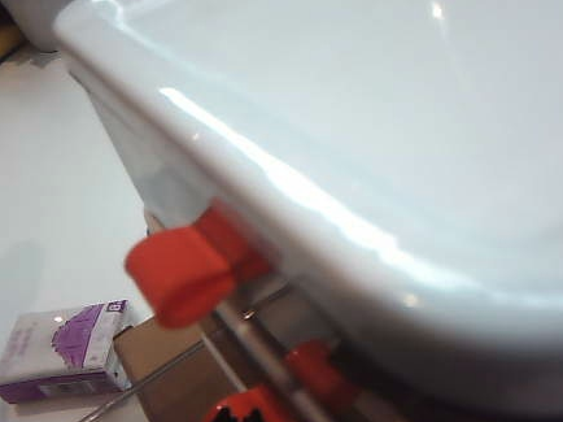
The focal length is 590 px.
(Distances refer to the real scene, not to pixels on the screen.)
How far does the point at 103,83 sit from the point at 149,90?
0.017 meters

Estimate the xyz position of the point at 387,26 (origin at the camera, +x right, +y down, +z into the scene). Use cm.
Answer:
(1.7, -3.0, 9.7)

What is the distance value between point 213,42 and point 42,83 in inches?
29.70

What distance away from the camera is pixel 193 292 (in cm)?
9.4

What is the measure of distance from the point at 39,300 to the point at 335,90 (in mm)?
418

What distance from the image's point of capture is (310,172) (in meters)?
0.070

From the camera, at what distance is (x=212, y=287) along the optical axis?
3.74 inches

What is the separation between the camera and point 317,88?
8.5 centimetres

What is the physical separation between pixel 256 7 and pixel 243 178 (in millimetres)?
52

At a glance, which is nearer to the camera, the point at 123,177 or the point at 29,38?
the point at 123,177

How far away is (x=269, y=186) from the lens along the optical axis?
71mm

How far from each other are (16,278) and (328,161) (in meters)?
0.461

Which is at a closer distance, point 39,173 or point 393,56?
point 393,56

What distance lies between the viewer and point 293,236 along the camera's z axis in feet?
0.220

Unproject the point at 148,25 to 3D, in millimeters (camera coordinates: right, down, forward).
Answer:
(-26, -36, 116)

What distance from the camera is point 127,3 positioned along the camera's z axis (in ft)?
0.417

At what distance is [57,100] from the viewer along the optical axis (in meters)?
0.729

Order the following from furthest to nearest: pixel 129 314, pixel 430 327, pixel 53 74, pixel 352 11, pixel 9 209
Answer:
pixel 53 74 > pixel 9 209 > pixel 129 314 > pixel 352 11 > pixel 430 327

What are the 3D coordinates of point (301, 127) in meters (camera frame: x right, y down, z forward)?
(0.003, -0.011, 0.078)

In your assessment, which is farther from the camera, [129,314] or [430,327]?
[129,314]

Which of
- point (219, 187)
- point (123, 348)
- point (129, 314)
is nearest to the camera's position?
point (219, 187)

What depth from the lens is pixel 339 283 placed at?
6.2cm

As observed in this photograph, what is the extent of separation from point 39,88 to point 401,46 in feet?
2.524
